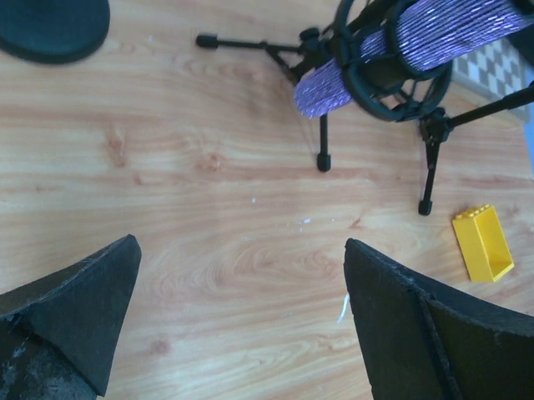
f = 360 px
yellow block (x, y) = <484, 242>
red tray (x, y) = not in the image
